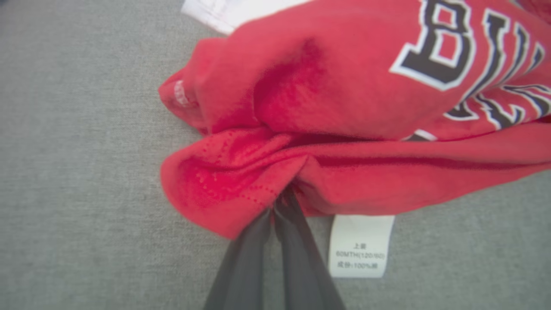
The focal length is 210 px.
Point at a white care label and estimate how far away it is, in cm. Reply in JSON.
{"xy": [360, 231], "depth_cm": 10.0}
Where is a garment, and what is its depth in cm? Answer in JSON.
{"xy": [372, 101], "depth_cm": 6.8}
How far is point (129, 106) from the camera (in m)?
0.119
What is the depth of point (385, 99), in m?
0.068
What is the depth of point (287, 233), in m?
0.070
